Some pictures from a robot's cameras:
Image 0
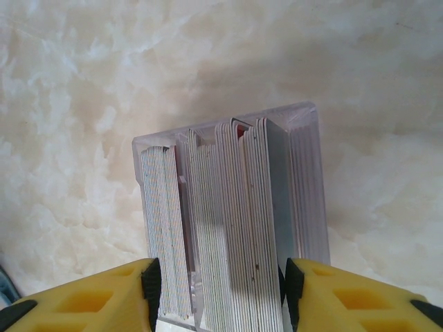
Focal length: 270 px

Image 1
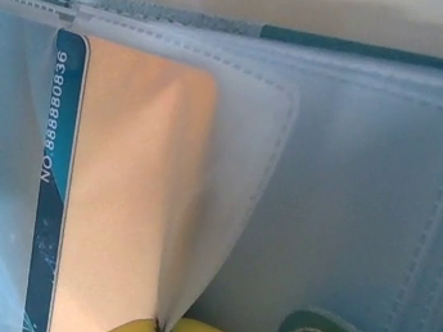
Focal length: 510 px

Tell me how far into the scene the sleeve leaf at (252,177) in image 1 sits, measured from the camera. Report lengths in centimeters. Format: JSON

{"result_cm": 8.6}

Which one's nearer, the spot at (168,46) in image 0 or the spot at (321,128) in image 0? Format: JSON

{"result": "spot at (321,128) in image 0"}

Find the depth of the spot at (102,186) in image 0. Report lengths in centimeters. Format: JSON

{"result_cm": 22.3}

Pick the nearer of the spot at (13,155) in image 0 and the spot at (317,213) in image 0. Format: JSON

{"result": "spot at (317,213) in image 0"}

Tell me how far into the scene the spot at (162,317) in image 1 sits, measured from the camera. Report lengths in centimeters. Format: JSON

{"result_cm": 9.6}

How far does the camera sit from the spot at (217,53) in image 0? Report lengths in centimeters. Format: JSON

{"result_cm": 18.0}

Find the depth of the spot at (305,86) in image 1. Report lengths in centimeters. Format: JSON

{"result_cm": 8.0}

